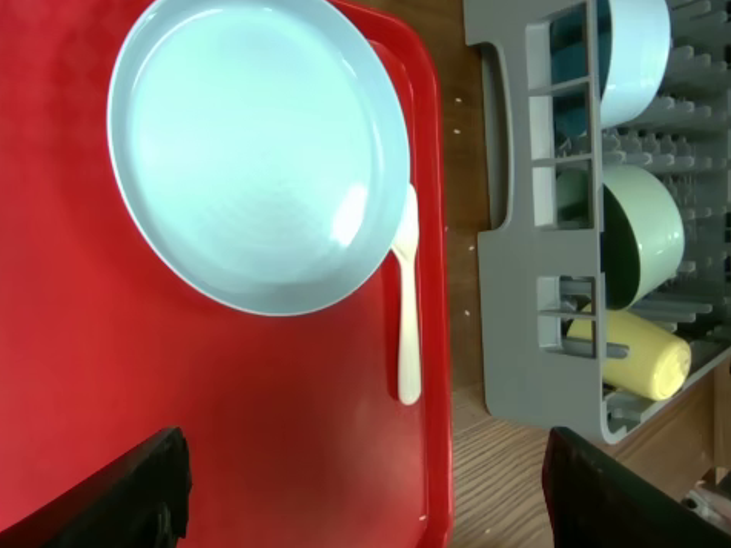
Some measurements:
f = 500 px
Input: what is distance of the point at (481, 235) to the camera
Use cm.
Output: 41.3
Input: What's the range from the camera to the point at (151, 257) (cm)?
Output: 25.2
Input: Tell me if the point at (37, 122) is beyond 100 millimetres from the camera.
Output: Yes.
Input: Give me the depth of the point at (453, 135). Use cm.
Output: 39.3
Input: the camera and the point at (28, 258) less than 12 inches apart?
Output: Yes.
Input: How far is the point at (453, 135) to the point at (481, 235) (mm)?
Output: 84
